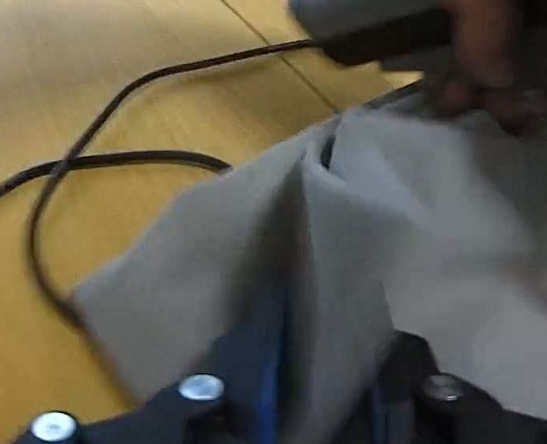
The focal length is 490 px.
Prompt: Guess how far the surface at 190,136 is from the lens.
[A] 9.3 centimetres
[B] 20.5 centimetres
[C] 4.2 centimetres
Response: [B] 20.5 centimetres

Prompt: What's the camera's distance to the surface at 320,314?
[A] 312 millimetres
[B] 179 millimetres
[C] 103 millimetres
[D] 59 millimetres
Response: [C] 103 millimetres

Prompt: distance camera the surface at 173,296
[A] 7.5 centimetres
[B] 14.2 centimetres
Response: [B] 14.2 centimetres

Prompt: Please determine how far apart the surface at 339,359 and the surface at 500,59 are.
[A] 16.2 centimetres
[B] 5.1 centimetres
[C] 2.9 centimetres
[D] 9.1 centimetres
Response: [D] 9.1 centimetres

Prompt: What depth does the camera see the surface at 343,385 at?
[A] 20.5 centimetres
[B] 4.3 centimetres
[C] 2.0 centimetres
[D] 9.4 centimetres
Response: [D] 9.4 centimetres

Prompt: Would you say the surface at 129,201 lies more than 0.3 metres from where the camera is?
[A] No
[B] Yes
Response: [A] No

